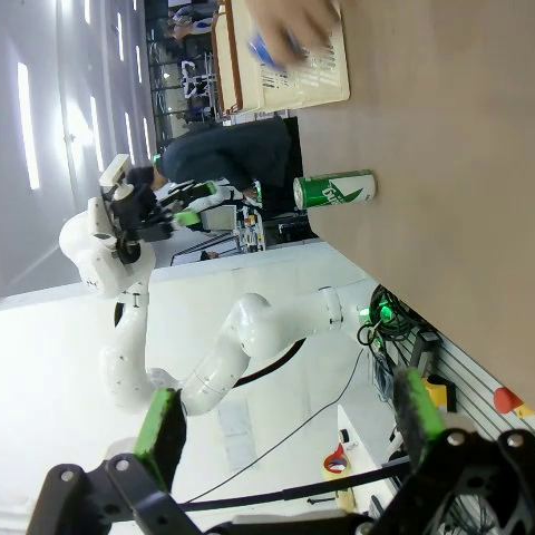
(1) What would you say the width of the can at (x=341, y=188) is (inches)?
Solution: The can at (x=341, y=188): about 2.0 inches.
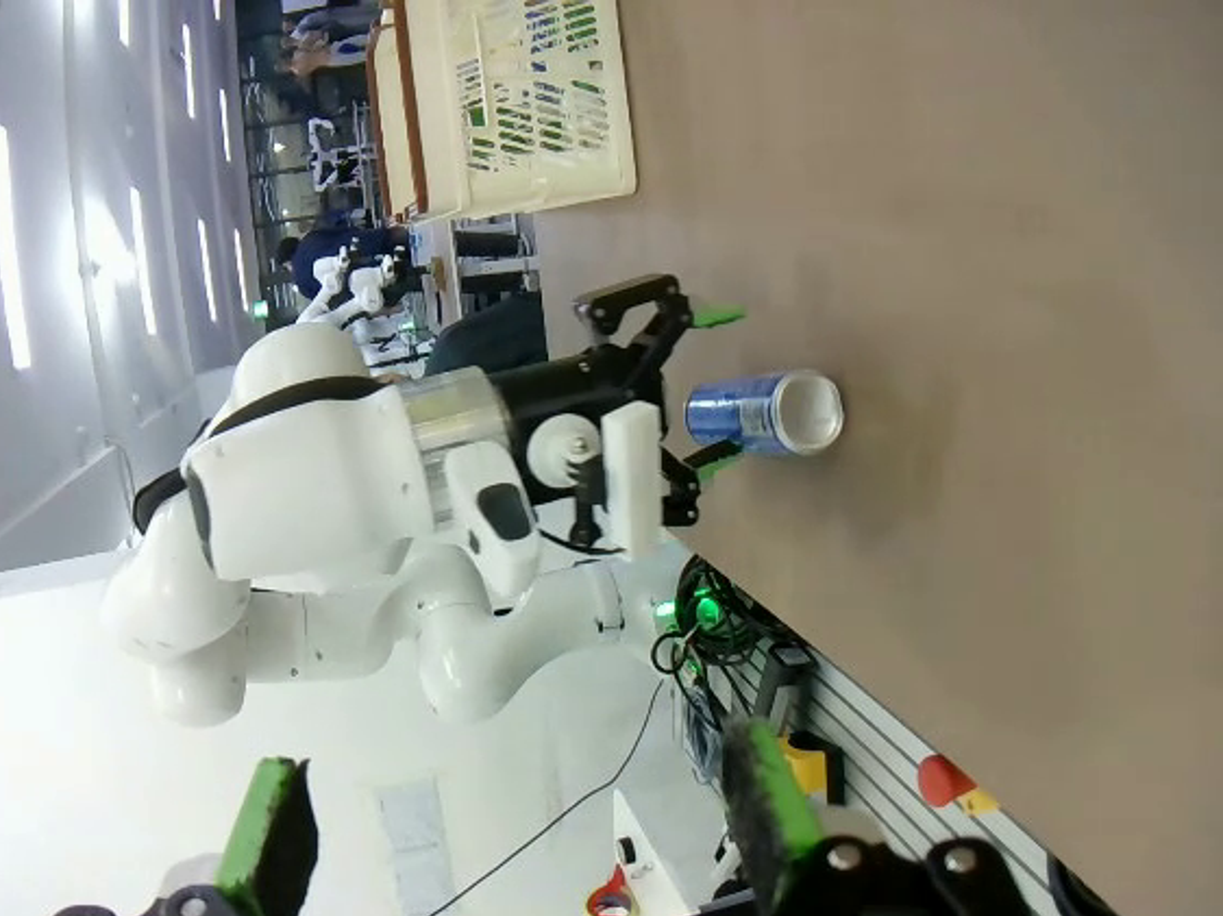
(2) What would you say the width of the blue can at (x=780, y=414) is (inches)?
Solution: The blue can at (x=780, y=414): about 1.9 inches.
